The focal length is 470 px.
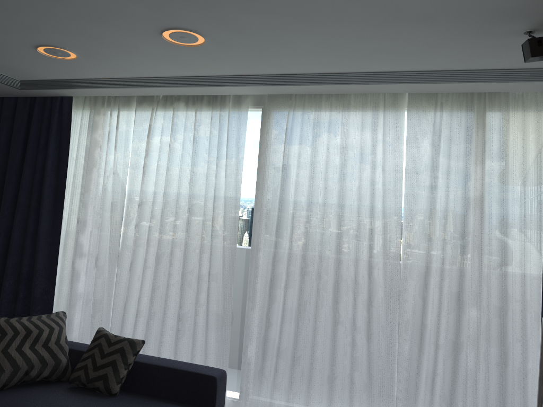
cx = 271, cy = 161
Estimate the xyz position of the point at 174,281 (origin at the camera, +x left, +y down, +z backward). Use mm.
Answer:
(825, 1017, -3970)

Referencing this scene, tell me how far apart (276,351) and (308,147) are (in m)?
1.59

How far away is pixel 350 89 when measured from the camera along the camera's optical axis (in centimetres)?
350

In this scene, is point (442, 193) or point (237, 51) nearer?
point (237, 51)

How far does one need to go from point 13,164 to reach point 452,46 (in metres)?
4.02

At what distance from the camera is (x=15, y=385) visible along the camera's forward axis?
3.14 meters

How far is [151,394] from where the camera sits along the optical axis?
317cm

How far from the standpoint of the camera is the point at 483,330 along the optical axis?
10.4ft

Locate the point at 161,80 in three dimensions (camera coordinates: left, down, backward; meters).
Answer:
(0.85, -0.63, -3.65)

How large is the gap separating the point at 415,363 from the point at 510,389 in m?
0.61

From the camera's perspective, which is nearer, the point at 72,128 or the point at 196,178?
the point at 196,178

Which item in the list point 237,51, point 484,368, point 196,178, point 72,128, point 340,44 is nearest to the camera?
point 340,44

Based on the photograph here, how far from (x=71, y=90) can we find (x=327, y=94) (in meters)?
2.28

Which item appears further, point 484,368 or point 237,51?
point 484,368

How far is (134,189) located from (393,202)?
2.24 metres

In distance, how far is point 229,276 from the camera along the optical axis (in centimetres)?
381

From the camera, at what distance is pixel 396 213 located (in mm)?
3437

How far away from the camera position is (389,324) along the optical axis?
335cm

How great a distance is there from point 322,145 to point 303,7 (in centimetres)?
162

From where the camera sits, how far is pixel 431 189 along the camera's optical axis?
3.34 metres

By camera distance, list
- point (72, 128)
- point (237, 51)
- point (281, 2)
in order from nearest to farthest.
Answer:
point (281, 2)
point (237, 51)
point (72, 128)

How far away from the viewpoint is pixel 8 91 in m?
4.43

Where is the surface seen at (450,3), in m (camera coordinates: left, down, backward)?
(-0.80, -0.70, -2.08)
